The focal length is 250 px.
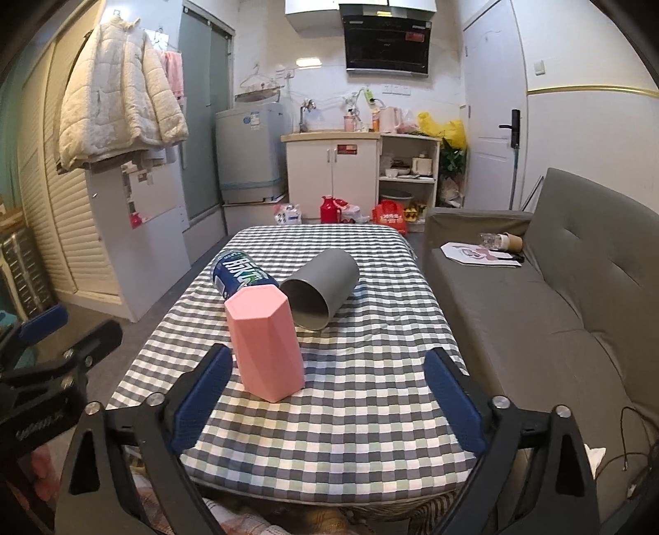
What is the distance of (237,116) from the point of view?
5.109 feet

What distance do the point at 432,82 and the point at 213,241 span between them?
238.0 centimetres

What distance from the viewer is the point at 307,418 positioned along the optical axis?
7.81 inches

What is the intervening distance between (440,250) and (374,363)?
86.9 cm

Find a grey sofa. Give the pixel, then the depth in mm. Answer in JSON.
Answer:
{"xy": [536, 296], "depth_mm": 664}

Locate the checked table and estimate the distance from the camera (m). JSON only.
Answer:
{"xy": [371, 412], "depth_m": 0.202}

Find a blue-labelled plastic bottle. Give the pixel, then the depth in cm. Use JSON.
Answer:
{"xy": [241, 274], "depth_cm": 29.5}

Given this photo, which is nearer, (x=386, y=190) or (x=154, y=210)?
(x=154, y=210)

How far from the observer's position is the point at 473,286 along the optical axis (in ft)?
2.436

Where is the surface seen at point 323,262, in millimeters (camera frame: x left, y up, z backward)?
(7, 17, -312)

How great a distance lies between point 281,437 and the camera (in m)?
0.180

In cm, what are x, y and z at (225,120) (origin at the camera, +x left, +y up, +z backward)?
(80.2, 120.8, -158.1)

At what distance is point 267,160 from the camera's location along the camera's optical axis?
173.3 cm

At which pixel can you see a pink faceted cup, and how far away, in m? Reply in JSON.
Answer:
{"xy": [266, 342], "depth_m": 0.187}

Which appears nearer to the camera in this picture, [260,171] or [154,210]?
[154,210]

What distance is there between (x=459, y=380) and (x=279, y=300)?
148 mm

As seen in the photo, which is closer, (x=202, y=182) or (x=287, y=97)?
(x=202, y=182)

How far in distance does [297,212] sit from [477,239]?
1.318 meters

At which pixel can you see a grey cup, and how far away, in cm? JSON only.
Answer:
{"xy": [323, 286], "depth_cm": 27.7}

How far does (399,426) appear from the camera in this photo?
18.8 centimetres

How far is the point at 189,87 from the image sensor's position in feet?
4.036

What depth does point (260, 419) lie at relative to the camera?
19.5 cm
